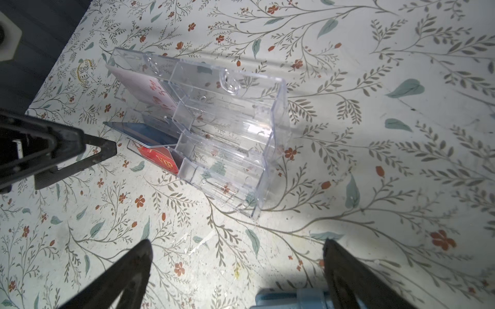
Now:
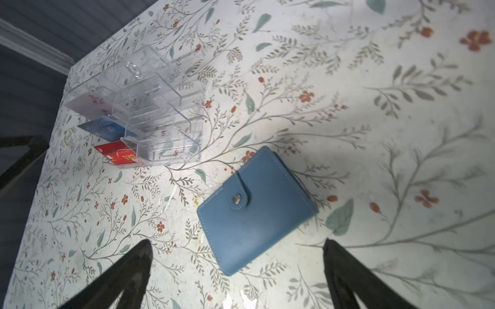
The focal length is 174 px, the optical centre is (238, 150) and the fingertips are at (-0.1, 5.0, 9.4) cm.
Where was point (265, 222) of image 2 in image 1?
out of view
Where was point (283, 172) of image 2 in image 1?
out of view
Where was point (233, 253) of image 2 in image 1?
out of view
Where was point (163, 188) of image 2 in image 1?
[195, 222]
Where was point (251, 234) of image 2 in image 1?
out of view
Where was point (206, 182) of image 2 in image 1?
[258, 257]
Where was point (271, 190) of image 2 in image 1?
out of view
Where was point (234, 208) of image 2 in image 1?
out of view
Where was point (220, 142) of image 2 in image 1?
[293, 217]
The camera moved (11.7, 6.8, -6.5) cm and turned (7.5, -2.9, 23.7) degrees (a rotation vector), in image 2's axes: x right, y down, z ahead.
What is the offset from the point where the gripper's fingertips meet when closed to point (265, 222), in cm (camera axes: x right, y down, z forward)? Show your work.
Match in image 1: out of view, so can't triangulate
Depth by eye ≈ 15.4 cm
Right of the camera ≈ 2.4 cm
Down from the camera ≈ 6.0 cm
From the fingertips = (right, down, depth) - fingertips = (2.4, 6.0, 15.4) - (-0.1, 5.0, 9.4) = (2.5, 1.0, 6.0) cm
Would the fingertips close on that exact spot? no
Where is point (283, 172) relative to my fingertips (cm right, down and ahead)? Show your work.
Match in image 1: out of view, so can't triangulate
Depth by eye ≈ 15.7 cm
Right of the camera ≈ 4.1 cm
Down from the camera ≈ 1.8 cm
From the fingertips = (right, down, depth) - fingertips = (4.1, 1.8, 15.7) - (-0.1, 5.0, 9.4) = (4.2, -3.2, 6.3) cm
Would the fingertips close on that exact spot? no
